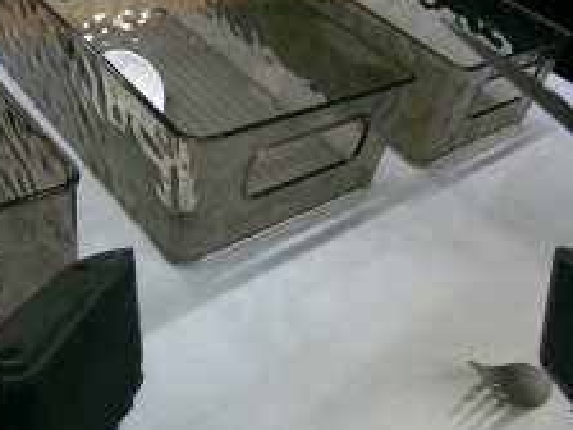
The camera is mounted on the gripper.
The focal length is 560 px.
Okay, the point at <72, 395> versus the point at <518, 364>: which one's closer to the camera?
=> point at <72, 395>
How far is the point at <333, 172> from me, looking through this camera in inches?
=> 12.3
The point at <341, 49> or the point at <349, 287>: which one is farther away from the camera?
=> point at <341, 49>
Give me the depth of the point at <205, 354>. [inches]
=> 9.5
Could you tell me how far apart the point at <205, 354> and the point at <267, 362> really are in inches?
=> 1.1
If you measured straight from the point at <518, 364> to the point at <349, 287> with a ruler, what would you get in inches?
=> 3.5
